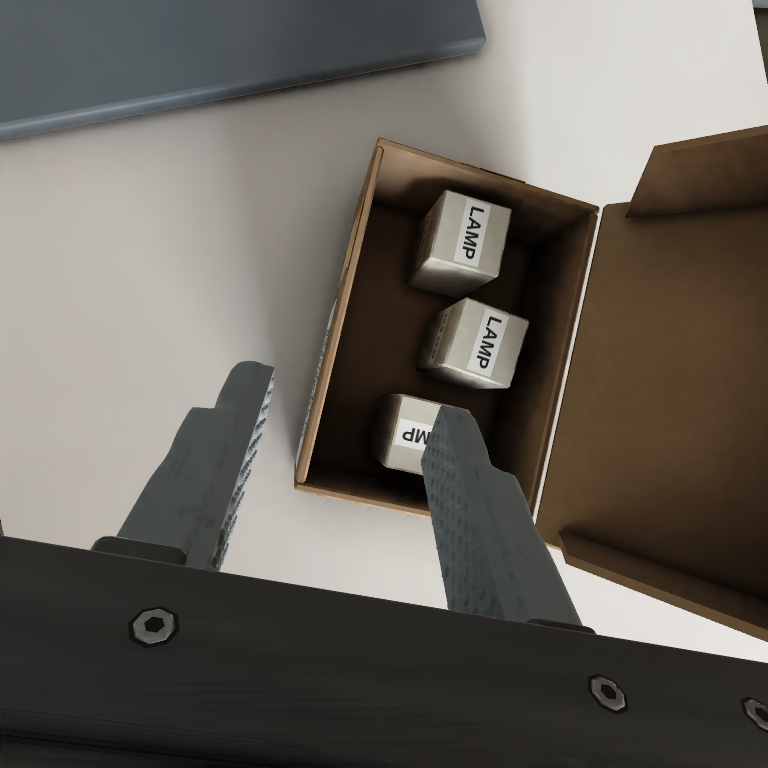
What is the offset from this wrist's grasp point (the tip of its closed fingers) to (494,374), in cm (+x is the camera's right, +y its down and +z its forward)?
(6.1, -1.3, 10.0)

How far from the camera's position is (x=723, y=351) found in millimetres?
205

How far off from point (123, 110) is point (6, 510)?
0.21m

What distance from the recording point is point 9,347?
0.28m

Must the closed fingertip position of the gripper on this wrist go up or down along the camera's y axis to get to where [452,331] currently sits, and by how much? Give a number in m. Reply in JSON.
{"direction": "up", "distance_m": 0.034}

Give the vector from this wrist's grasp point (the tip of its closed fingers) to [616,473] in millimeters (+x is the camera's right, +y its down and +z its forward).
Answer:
(106, 28, 71)

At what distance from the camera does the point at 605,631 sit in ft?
1.08

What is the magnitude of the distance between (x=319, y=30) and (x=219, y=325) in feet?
0.56

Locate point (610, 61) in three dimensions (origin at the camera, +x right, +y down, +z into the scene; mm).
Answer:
(141, -200, 334)

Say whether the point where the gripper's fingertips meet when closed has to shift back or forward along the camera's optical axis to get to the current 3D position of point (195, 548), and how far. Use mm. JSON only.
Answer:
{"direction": "back", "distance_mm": 71}

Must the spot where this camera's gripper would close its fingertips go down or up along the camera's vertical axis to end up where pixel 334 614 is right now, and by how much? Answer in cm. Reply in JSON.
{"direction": "down", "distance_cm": 1.7}

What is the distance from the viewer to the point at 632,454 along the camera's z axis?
8.69 inches

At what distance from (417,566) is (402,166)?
0.21 m

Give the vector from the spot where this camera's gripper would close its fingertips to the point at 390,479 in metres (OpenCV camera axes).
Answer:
(0.013, 0.045, 0.152)

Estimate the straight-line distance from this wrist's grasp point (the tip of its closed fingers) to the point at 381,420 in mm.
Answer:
128

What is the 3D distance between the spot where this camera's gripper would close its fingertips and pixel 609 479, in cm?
13.0

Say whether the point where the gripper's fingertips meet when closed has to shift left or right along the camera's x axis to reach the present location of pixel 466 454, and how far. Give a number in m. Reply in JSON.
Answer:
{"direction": "right", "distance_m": 0.029}

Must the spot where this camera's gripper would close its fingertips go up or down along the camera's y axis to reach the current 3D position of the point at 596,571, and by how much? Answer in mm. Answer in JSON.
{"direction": "down", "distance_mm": 52}

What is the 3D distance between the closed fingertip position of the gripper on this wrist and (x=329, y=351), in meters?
0.09

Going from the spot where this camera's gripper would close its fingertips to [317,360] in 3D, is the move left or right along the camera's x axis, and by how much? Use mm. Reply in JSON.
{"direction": "left", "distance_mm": 28}
